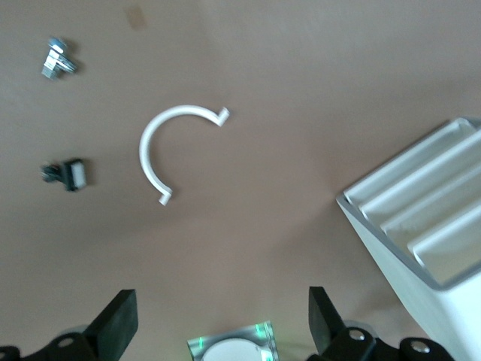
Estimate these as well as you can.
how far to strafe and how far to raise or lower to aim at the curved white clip left: 9.5 centimetres and up: 15.4 centimetres
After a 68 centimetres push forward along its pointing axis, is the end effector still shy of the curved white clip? no
